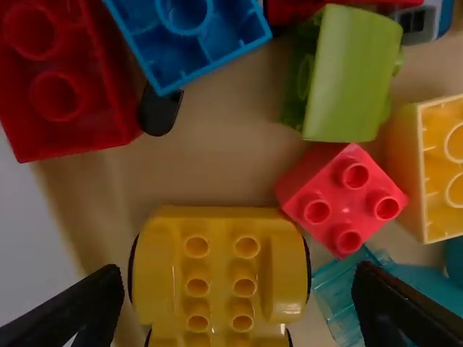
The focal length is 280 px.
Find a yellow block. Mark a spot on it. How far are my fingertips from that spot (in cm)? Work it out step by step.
Where the fingertips would meet: at (239, 278), depth ≈ 9.5 cm
Yellow block: at (439, 174), depth ≈ 9.5 cm
Forward = object depth - fingertip depth = 9.5 - 9.5 = 0.0 cm
Right of the fingertips ≈ 6.8 cm
Down from the fingertips ≈ -3.5 cm
Straight-line distance = √(forward² + right² + down²) = √(0.0² + 6.8² + (-3.5)²) = 7.6 cm
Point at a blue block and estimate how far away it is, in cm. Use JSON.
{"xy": [196, 43], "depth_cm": 7.3}
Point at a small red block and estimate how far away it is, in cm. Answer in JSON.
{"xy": [340, 199], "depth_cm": 9.4}
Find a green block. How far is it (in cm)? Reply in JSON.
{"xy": [351, 80], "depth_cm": 7.7}
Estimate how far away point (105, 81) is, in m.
0.08
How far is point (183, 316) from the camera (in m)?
0.09
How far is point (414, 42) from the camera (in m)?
0.09
